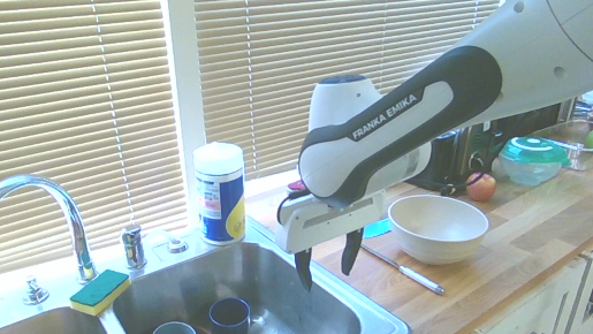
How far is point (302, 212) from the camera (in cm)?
66.9
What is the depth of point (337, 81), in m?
0.612
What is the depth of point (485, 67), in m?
0.387
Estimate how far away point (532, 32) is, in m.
0.372
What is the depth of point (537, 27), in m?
0.369
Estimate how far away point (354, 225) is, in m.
0.736
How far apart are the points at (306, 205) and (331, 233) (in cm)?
7.8
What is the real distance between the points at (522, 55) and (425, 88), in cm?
7.8
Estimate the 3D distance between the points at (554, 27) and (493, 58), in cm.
4.6
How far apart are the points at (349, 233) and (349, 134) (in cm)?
31.0
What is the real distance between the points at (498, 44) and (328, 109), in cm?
24.9
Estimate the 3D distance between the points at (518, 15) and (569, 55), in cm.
5.2
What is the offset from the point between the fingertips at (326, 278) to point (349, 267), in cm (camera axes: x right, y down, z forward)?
4.0, -1.7, 0.3
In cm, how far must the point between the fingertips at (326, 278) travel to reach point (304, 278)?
5.6
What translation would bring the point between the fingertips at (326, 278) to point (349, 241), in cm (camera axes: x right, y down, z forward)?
3.6, -6.5, -1.4
